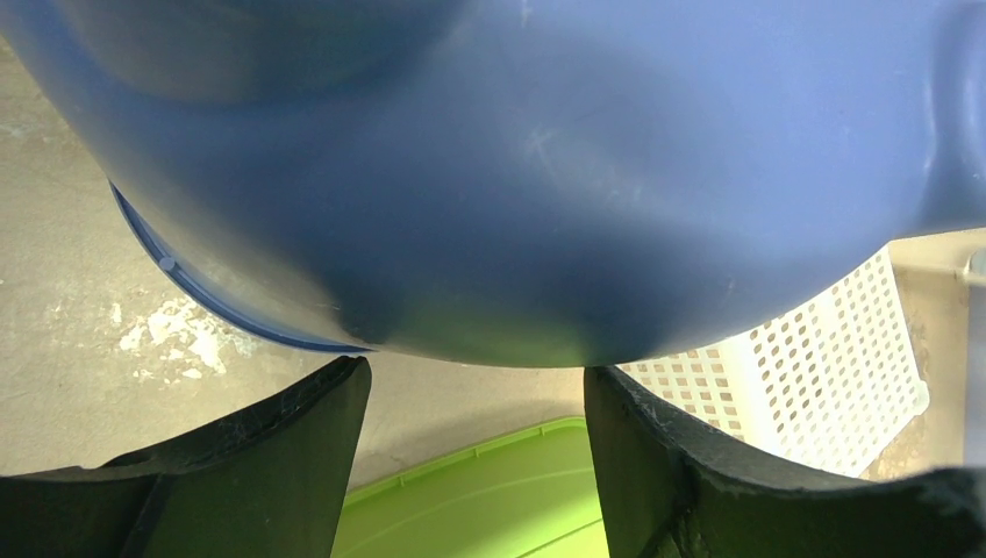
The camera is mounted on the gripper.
1. How far are the pincers' tips from the green container located at (x=501, y=500)?
164 mm
2. distance left right from fingers to the white perforated basket located at (x=809, y=386)?
right 218 mm
3. How far in front of the tool tip does the white perforated basket located at (x=809, y=386) sit along the tool axis, ignoring sideways offset?
91 mm
